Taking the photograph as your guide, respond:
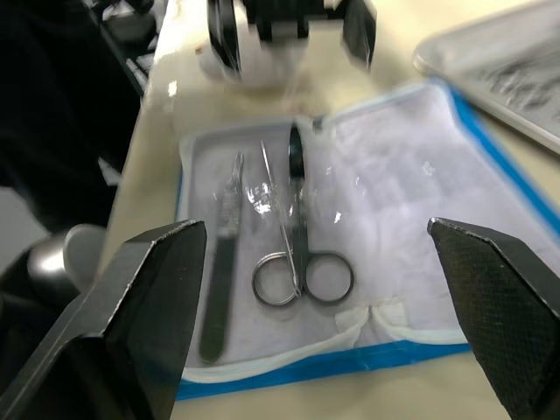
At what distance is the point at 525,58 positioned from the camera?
27.8 centimetres

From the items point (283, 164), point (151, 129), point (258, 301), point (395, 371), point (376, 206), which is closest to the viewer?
point (395, 371)

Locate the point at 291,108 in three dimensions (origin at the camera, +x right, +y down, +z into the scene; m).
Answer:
(0.009, -0.079, 0.272)

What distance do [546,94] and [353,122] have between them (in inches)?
5.94

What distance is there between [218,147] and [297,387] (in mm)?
165

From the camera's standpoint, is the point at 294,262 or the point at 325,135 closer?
the point at 294,262

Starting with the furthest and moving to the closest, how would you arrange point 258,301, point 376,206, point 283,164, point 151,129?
point 151,129 → point 283,164 → point 376,206 → point 258,301

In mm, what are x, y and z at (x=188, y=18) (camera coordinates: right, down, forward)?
(-127, -261, 469)

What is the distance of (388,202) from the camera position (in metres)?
0.189

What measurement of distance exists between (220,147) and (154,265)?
185 mm

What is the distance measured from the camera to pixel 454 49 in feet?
0.939

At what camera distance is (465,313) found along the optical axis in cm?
8.1

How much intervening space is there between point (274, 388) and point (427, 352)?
62 millimetres

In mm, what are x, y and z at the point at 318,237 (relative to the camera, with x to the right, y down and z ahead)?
(20, 16, 178)

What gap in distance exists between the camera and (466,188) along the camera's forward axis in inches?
7.49

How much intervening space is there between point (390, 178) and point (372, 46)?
0.080 m

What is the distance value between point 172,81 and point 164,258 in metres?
0.309

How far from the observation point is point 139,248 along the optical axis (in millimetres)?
67

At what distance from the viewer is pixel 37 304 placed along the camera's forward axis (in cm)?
29.1

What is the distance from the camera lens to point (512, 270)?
64 mm

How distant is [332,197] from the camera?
19.6 centimetres

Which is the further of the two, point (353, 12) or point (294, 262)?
point (353, 12)

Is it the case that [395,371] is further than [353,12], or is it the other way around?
[353,12]
